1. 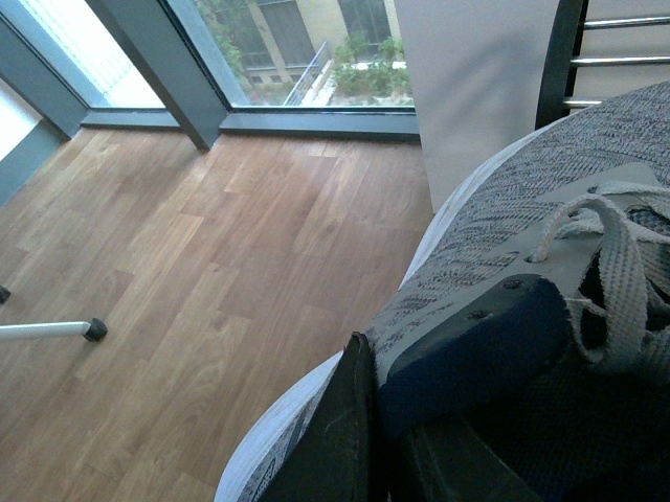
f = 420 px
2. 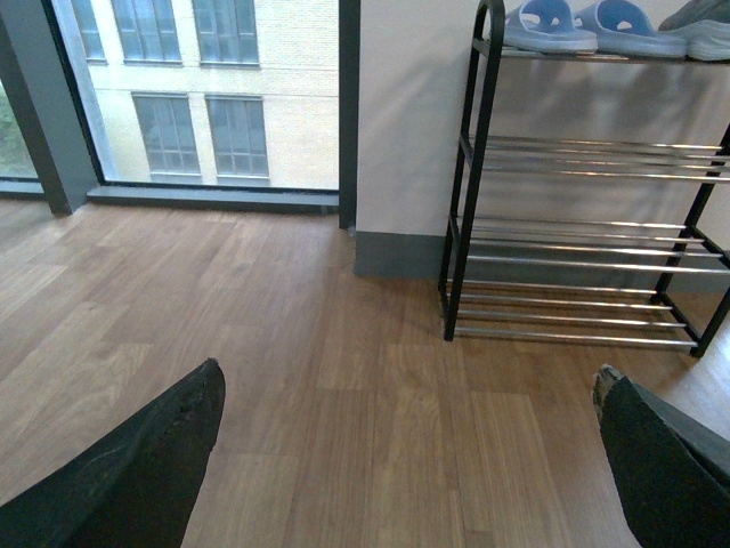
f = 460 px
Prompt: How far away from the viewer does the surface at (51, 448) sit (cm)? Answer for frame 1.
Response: 91.7

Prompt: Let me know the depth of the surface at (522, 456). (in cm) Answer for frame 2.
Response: 66.3

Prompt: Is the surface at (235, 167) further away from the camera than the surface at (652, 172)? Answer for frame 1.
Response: Yep.

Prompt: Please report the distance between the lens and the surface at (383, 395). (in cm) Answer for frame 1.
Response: 7.3

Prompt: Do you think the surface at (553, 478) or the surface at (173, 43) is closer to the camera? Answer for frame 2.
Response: surface at (553, 478)

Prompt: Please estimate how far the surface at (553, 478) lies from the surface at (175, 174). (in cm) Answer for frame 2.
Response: 144.3

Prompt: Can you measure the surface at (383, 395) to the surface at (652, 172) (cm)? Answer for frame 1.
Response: 9.4

